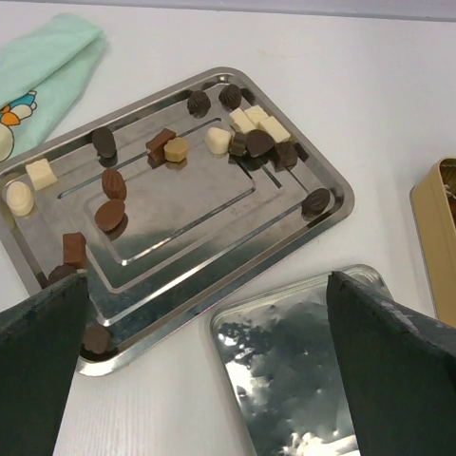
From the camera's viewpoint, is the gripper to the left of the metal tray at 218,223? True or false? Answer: True
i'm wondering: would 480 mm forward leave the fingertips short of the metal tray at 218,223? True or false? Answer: False
